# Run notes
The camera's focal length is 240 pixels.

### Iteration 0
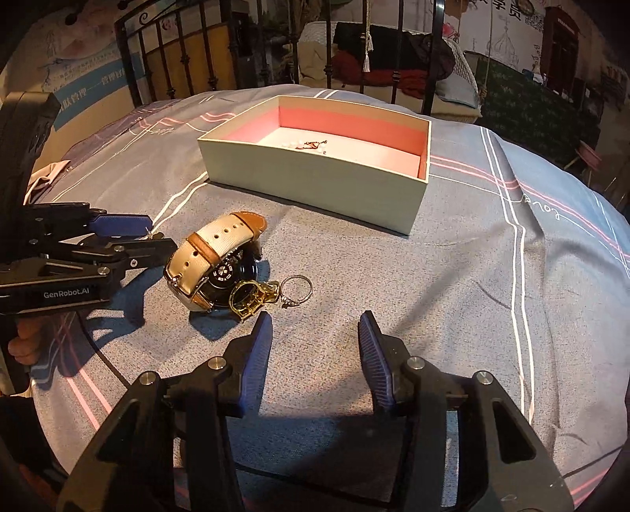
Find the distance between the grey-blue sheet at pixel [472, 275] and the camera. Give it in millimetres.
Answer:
About 134 mm.
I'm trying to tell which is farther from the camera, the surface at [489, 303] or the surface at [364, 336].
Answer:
The surface at [489, 303].
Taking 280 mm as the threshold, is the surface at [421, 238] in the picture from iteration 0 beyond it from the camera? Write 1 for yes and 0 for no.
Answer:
0

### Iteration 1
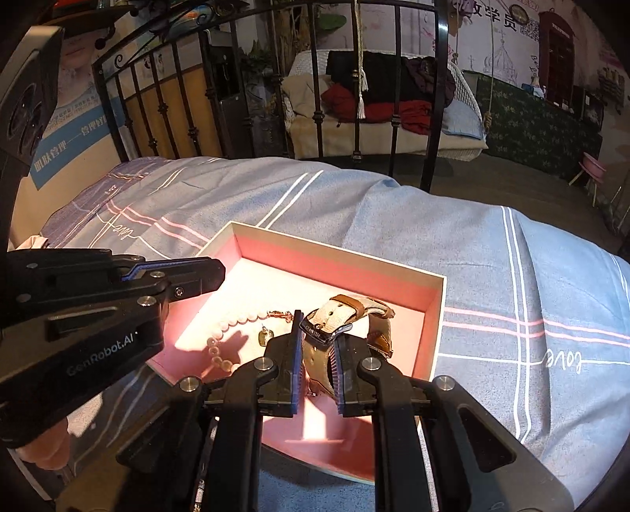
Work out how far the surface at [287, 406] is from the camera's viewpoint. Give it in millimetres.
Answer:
About 65 mm.
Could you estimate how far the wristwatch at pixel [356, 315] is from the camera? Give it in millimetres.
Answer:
About 108 mm.
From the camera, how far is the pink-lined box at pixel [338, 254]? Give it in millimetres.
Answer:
About 192 mm.
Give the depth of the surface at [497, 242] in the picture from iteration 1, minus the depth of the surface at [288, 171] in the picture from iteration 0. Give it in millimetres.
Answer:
61 mm.
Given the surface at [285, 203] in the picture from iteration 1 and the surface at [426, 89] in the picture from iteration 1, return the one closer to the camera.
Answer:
The surface at [285, 203] in the picture from iteration 1.
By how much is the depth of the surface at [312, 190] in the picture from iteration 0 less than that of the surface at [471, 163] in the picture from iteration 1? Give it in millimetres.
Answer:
1294 mm.
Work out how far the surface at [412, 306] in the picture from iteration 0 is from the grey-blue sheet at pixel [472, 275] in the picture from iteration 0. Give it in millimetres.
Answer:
About 51 mm.
